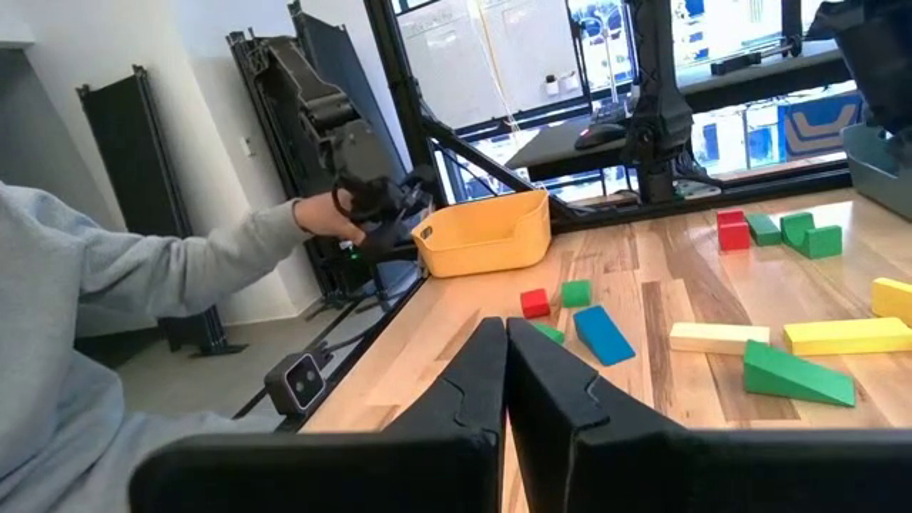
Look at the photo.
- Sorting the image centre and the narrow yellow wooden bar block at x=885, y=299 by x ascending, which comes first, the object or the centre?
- the centre
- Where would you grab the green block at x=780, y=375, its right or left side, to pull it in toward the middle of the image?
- left
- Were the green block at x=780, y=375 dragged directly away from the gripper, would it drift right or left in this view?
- right
